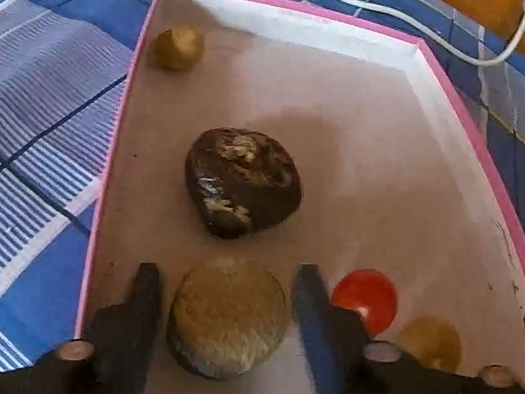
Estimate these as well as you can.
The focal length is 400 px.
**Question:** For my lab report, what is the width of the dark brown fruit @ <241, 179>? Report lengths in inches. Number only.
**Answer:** 1.7

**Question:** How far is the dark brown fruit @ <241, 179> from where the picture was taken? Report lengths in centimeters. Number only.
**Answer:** 14.9

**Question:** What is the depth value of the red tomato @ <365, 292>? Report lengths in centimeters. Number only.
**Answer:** 13.0

